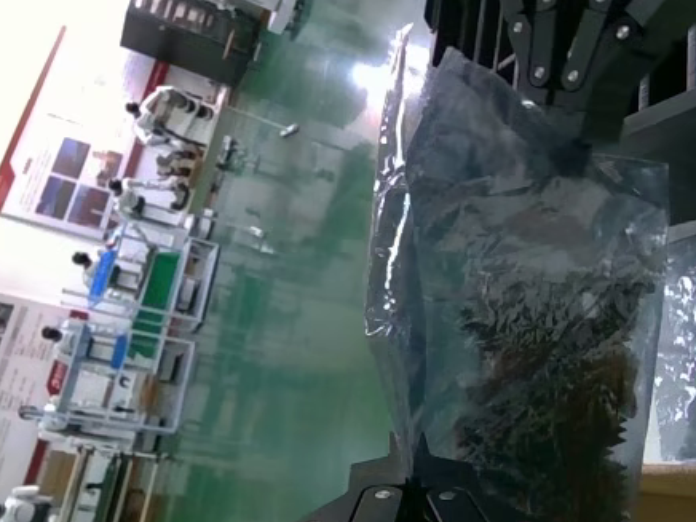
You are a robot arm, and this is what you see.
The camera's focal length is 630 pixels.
**Question:** Distance, point 45,110 to point 5,237 in meters? Round it.
**Answer:** 1.5 meters

**Question:** Distance, point 72,428 to point 53,82 in meters? Round it.
**Answer:** 3.8 meters

**Question:** Distance, point 348,411 to point 474,43 in meters? Round it.
**Answer:** 2.4 meters

**Question:** Checking: how far is point 5,237 from my camera right now in meters? Round it.
**Answer:** 6.9 meters

**Question:** Is distance camera to point 45,110 smaller than 3 meters? Answer yes or no.
**Answer:** No

**Question:** Let me know whether point 72,428 is farther from the camera than 10 meters. Answer yes or no.
**Answer:** No

